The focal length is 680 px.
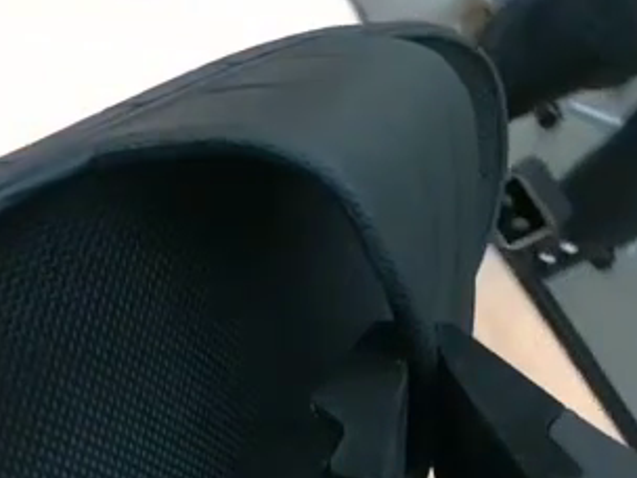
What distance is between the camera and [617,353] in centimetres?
145.4

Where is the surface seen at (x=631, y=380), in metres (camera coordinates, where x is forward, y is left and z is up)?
(1.444, -0.681, -0.307)

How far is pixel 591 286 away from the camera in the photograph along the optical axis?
4.883ft

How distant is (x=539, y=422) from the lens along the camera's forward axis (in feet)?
0.228

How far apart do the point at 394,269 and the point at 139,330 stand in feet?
0.199

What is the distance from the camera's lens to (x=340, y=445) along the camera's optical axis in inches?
2.58

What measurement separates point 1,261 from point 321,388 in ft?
0.218

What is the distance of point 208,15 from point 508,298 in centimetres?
26.2

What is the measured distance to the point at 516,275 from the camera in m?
0.455

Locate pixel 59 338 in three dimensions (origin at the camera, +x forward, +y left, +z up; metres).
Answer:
(0.122, 0.045, -0.017)

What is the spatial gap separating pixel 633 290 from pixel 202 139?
1.633m

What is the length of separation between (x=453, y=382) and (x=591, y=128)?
159.0 cm

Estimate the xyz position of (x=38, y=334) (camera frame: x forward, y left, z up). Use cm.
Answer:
(12.0, 4.8, -1.7)

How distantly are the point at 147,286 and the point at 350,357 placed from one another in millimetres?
54

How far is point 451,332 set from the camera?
0.098 meters

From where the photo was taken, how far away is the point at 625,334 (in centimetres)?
148.2

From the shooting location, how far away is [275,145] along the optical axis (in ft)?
0.282

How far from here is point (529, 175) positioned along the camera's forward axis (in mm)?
411
